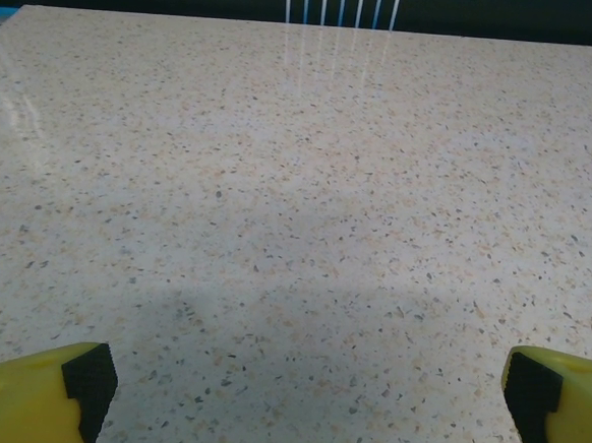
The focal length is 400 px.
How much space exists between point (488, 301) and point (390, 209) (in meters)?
0.073

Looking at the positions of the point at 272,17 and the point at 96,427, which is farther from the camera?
the point at 272,17

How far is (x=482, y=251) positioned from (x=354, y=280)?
0.078 m

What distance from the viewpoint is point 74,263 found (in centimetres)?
19.8

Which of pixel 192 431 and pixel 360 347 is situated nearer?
pixel 192 431

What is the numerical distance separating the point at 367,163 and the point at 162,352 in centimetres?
16.9

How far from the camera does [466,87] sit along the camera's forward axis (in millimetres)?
337

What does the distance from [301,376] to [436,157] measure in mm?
177

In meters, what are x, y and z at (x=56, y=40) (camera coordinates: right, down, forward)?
(-0.210, -0.159, 0.346)

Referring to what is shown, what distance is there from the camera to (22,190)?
228 millimetres

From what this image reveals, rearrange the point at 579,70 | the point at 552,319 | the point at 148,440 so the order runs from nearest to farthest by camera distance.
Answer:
the point at 148,440 < the point at 552,319 < the point at 579,70

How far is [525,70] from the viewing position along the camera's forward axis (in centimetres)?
36.6

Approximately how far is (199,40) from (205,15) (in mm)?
69

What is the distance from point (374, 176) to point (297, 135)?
0.063m

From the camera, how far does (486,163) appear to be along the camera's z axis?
0.888ft

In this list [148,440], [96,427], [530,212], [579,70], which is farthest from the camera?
[579,70]

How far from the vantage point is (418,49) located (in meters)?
0.380

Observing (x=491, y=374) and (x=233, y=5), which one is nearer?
(x=491, y=374)

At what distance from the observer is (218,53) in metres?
0.348

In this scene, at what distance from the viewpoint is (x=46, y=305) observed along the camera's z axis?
0.182 m

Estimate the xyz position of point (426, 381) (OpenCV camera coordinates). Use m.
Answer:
(0.057, 0.069, 0.170)

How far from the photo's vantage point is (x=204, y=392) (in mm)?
161

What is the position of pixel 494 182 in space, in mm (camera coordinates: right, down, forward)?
(131, -26, 258)
